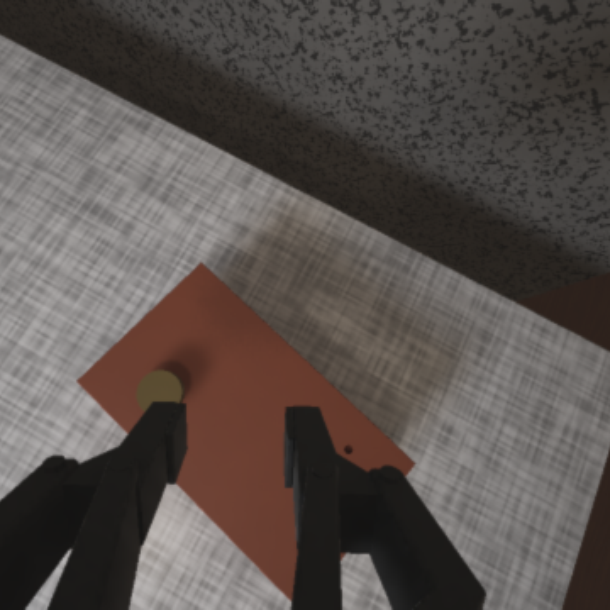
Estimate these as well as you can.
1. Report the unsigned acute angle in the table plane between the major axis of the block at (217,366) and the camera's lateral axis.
42 degrees
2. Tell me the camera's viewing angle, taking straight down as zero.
15 degrees
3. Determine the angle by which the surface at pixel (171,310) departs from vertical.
90 degrees
